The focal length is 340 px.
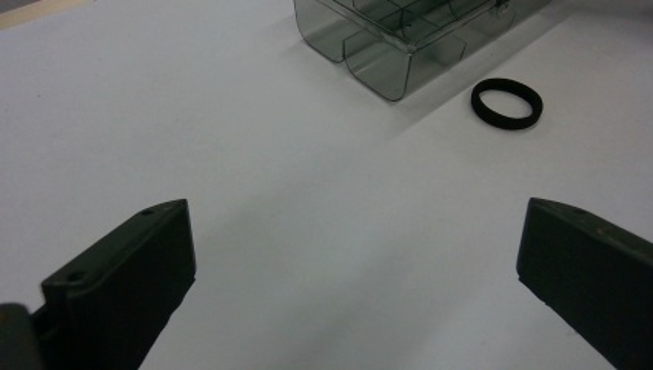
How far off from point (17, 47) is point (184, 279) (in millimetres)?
361

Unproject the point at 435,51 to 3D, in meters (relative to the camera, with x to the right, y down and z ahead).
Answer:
(0.071, -0.087, 0.216)

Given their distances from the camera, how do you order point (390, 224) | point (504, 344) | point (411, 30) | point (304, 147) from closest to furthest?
1. point (504, 344)
2. point (390, 224)
3. point (304, 147)
4. point (411, 30)

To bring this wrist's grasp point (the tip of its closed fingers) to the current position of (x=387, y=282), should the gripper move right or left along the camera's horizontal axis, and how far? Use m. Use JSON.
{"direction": "right", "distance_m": 0.021}

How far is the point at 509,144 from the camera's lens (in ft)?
0.696

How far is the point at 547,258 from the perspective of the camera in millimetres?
83

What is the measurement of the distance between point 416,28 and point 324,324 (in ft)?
0.808

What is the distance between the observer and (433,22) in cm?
28.8

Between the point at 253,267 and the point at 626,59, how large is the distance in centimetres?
31.0

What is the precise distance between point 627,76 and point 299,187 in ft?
0.828

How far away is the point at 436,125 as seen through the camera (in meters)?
0.224

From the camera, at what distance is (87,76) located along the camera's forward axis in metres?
0.274

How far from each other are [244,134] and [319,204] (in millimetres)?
77

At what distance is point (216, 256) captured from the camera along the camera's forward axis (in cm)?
17.8

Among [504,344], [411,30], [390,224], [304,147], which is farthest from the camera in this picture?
[411,30]

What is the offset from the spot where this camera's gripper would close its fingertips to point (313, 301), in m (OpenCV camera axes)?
(-0.016, 0.049, 0.049)

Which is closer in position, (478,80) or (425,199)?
(425,199)

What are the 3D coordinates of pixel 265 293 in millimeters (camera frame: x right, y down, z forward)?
(-30, 54, 166)

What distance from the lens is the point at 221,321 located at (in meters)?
0.159

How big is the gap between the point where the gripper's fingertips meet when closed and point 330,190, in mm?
86

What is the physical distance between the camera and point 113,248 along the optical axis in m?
0.065

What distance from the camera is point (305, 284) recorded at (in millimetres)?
168

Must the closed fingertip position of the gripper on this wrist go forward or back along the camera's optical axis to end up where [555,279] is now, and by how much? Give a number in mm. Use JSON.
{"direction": "back", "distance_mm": 32}

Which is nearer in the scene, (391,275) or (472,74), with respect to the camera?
(391,275)

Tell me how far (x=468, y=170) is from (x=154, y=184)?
19.3 centimetres

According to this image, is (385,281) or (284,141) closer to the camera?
(385,281)

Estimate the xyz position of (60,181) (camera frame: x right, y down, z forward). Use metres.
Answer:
(-0.169, -0.003, 0.212)
